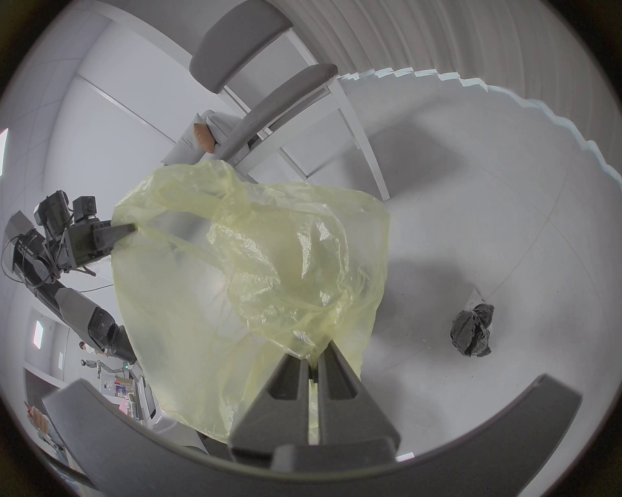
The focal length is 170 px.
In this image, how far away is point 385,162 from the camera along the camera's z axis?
0.61 metres

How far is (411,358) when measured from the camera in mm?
330

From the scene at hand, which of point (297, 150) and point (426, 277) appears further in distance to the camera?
point (297, 150)

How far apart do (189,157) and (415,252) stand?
2.30 metres

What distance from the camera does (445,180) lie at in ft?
1.44

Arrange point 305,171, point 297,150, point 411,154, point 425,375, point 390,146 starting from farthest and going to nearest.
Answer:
point 297,150
point 305,171
point 390,146
point 411,154
point 425,375

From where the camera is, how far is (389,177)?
574 millimetres

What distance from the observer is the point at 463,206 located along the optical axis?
38.3 cm

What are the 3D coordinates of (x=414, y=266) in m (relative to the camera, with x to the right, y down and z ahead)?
(0.287, 0.048, 0.418)

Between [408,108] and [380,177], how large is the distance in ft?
2.15

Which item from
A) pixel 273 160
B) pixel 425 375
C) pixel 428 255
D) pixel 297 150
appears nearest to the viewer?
pixel 425 375

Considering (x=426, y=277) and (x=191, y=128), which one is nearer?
(x=426, y=277)

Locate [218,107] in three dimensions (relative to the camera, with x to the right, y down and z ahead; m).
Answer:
(-1.084, -1.648, 1.444)

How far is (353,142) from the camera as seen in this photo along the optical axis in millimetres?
783

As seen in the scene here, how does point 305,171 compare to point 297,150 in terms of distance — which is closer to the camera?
point 305,171

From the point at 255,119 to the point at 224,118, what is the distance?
56.85 inches

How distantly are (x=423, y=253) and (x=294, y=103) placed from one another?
48.7 centimetres

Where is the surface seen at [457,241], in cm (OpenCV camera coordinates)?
(39.9, -2.0, 36.8)

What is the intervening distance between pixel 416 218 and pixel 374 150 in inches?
16.41

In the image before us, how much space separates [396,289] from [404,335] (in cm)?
12.5

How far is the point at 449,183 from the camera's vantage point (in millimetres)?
429

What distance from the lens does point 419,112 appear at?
0.60m

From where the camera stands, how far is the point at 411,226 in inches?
18.24
